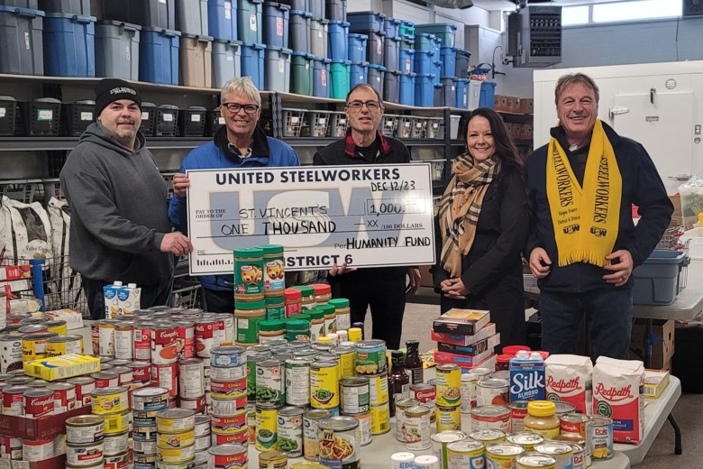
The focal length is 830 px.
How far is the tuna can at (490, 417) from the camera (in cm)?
192.8
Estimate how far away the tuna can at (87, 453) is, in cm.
185.4
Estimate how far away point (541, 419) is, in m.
1.872
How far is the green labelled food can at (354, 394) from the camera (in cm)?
201.2
